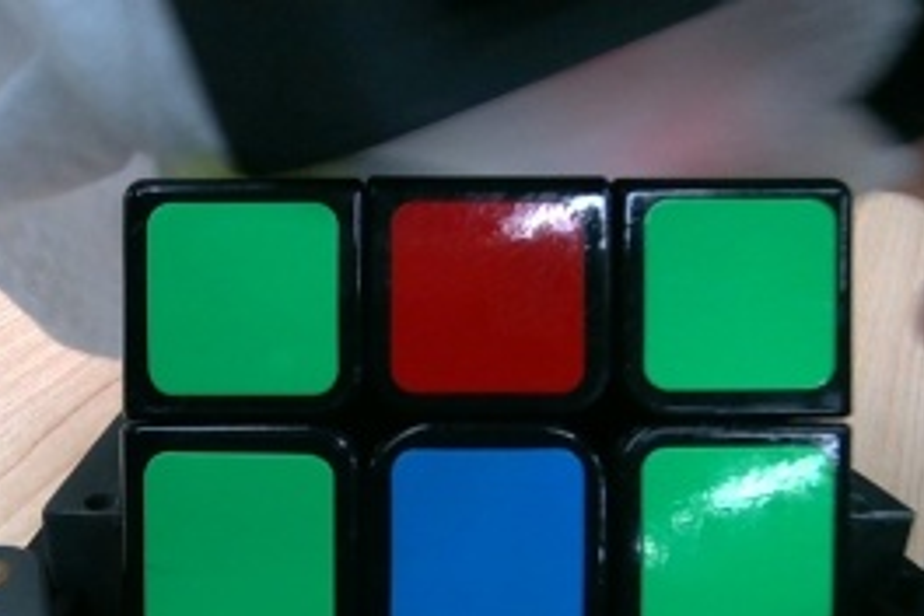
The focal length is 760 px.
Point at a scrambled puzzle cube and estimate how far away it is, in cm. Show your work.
Location: (488, 383)
Edges: (127, 509), (845, 509)
Size in the image = 845 - 127 = 718 px
Real size ≈ 6.4 cm
Distance = focal length × real size / size in the image = 760 × 6.4 / 718 = 6.8 cm
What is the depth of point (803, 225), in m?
0.07
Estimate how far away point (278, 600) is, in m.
0.07
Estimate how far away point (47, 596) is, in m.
0.07
